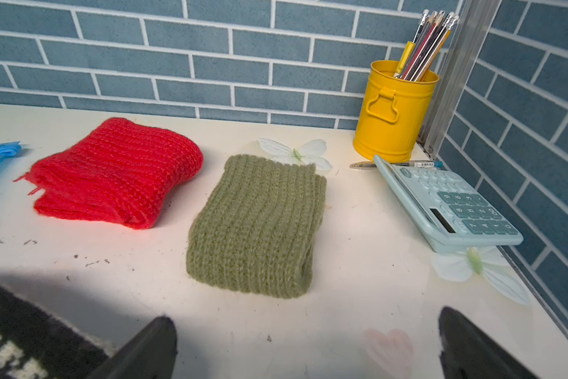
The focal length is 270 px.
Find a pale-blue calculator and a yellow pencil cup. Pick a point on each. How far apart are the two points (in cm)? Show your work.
Pale-blue calculator: at (458, 222), depth ~ 29.0 cm
Yellow pencil cup: at (397, 101), depth ~ 36.1 cm
Gap in the image plane ~ 14.1 cm
Depth gap = 36.1 - 29.0 = 7.1 cm
Distance = sqrt(gap in the image plane**2 + depth gap**2) = sqrt(14.1**2 + 7.1**2) = 15.8 cm
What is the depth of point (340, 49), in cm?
44.3
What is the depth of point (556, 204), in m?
0.30
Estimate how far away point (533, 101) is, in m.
0.34
